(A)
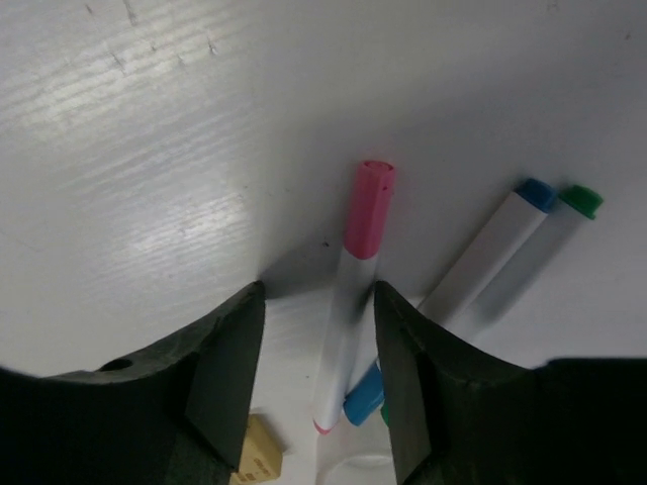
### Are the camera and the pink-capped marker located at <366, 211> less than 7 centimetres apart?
no

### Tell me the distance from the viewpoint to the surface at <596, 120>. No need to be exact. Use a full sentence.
The estimated depth of the surface at <596, 120> from the camera is 12 centimetres.

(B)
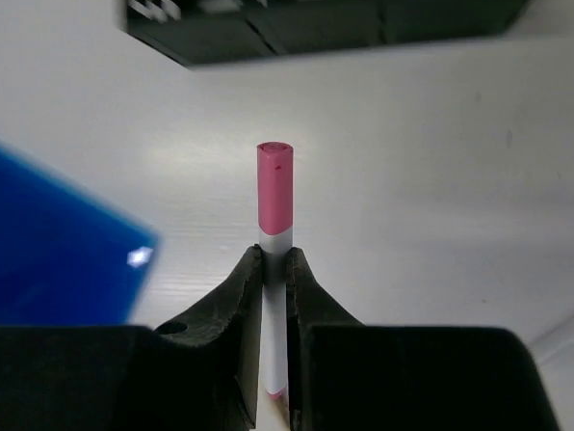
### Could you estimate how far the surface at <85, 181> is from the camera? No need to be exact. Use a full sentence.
From the viewpoint of this photo, the surface at <85, 181> is 34 centimetres away.

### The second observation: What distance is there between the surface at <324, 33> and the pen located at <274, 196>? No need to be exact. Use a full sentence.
Taking depth into account, the surface at <324, 33> and the pen located at <274, 196> are 16 centimetres apart.

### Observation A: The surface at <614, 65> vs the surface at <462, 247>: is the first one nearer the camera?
yes

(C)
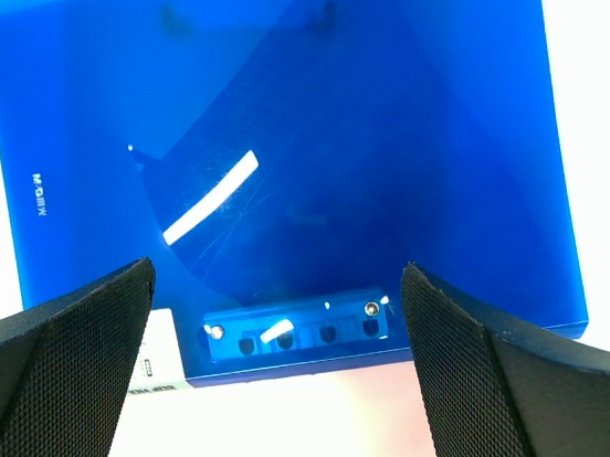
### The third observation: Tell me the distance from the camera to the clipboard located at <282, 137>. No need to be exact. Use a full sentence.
The camera is separated from the clipboard located at <282, 137> by 24 centimetres.

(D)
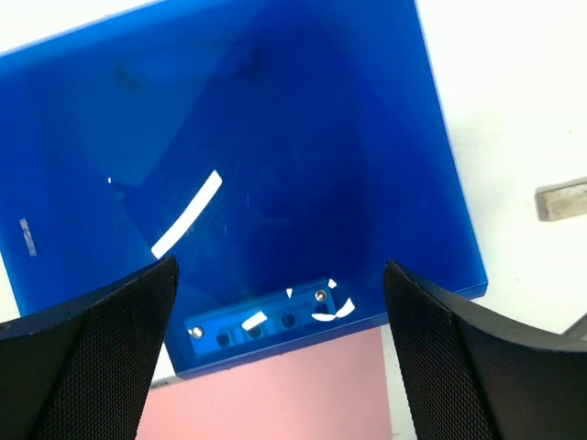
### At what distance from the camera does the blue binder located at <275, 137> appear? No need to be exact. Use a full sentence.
Along the camera's viewing axis, the blue binder located at <275, 137> is 24 centimetres out.

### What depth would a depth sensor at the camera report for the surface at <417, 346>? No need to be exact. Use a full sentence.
Measured from the camera, the surface at <417, 346> is 11 centimetres away.

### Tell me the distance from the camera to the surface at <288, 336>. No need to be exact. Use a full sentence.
The surface at <288, 336> lies at roughly 24 centimetres from the camera.

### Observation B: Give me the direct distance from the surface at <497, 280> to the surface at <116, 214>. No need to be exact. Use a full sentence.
A straight line from the surface at <497, 280> to the surface at <116, 214> would be 31 centimetres long.

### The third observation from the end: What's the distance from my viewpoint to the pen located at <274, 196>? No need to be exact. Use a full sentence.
The estimated depth of the pen located at <274, 196> from the camera is 12 centimetres.

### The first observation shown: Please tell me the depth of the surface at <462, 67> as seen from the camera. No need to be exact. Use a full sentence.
Looking through the camera, the surface at <462, 67> is about 11 centimetres away.

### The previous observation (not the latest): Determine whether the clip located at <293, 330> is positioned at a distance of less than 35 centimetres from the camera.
yes

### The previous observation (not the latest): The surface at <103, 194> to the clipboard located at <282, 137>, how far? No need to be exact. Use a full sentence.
Going straight from the surface at <103, 194> to the clipboard located at <282, 137> covers 11 centimetres.

